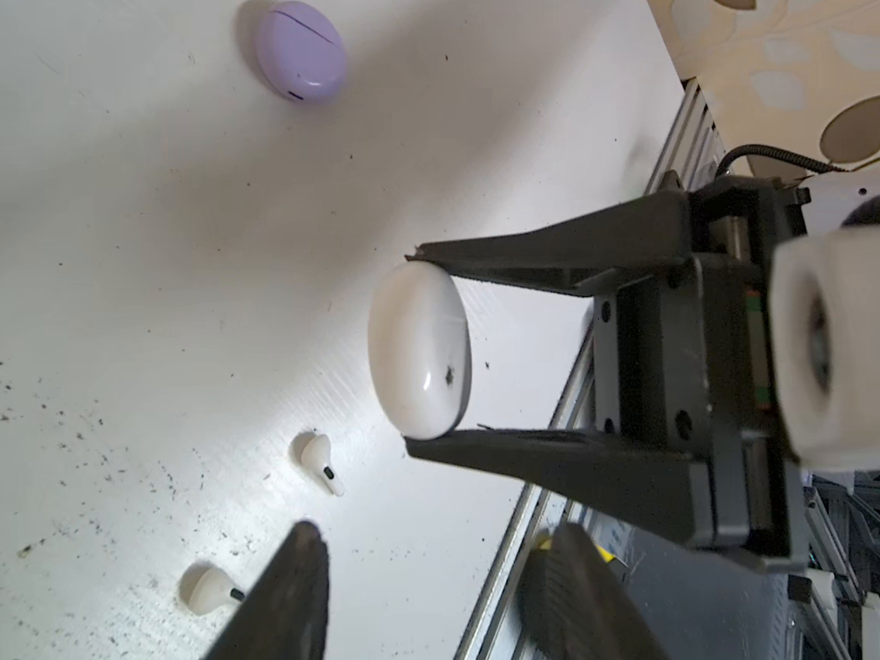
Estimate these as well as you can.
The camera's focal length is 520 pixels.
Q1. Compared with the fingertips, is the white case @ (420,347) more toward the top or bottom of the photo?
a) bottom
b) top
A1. b) top

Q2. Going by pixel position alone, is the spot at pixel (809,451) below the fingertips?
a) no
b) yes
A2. a) no

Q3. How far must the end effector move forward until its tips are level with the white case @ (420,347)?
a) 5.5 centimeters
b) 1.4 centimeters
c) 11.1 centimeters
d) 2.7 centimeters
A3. a) 5.5 centimeters

